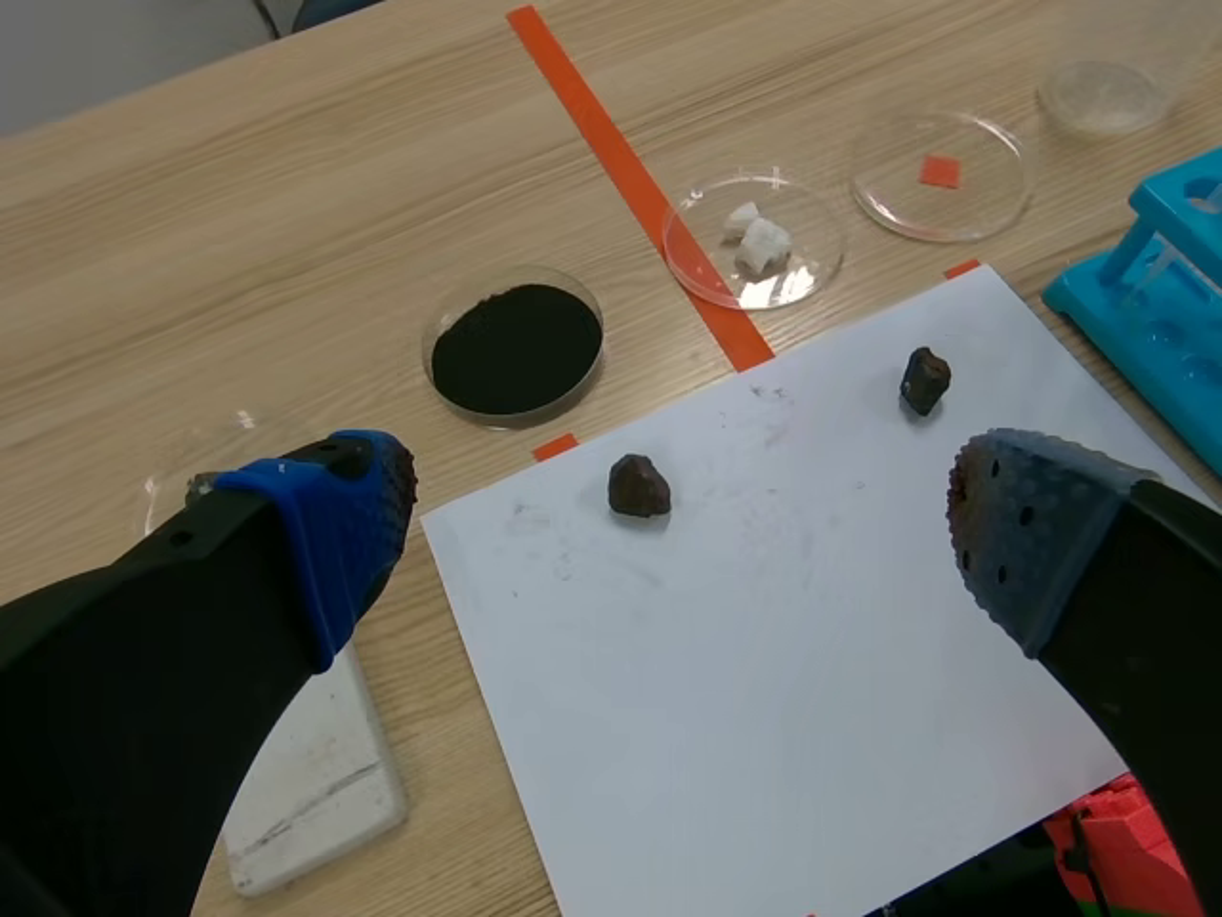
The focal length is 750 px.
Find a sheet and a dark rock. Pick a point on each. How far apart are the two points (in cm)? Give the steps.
Sheet: at (802, 671), depth ≈ 29.0 cm
Dark rock: at (638, 486), depth ≈ 31.3 cm
Gap across the image ≈ 9.5 cm
Depth gap = 31.3 − 29.0 = 2.3 cm
Distance = √(gap across the image² + depth gap²) = √(9.5² + 2.3²) = 9.8 cm
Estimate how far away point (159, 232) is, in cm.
43.7
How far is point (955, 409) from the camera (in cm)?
33.6
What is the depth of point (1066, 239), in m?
0.374
